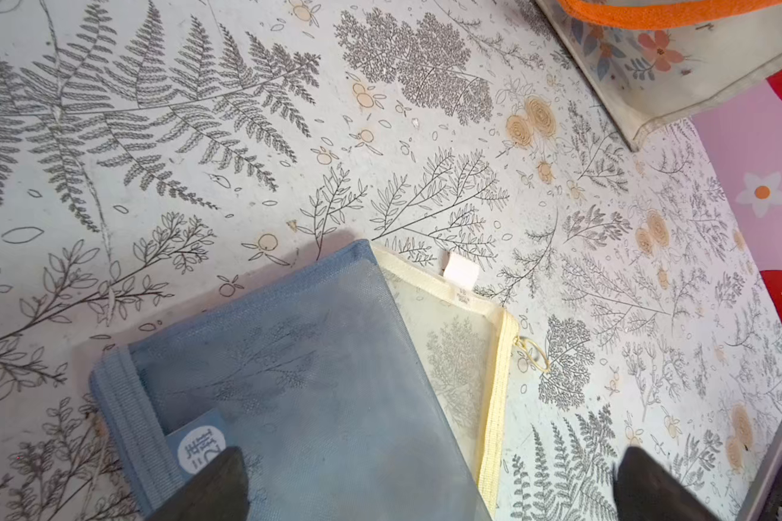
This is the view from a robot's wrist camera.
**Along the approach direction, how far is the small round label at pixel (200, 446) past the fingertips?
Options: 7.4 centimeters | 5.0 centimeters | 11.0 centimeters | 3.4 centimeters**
3.4 centimeters

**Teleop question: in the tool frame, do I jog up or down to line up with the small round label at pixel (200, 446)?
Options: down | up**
down

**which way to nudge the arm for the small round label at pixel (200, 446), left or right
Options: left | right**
left

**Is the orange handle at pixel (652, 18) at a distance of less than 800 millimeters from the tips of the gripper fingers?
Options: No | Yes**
Yes

